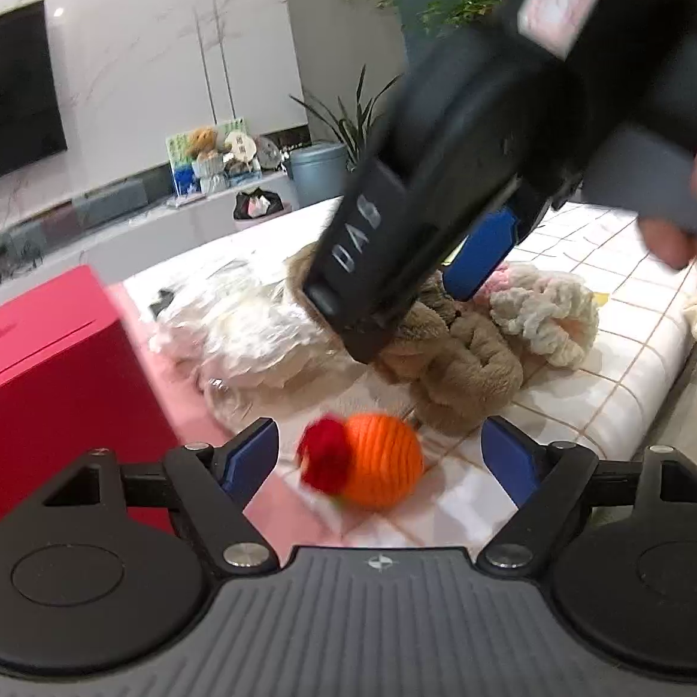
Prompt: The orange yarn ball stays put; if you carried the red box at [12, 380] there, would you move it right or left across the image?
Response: right

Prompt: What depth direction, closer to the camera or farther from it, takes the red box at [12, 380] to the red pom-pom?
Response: farther

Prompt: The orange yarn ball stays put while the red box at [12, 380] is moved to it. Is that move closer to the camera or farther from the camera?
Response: farther

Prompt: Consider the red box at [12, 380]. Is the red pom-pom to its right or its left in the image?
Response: right

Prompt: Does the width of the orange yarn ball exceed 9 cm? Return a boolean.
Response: false

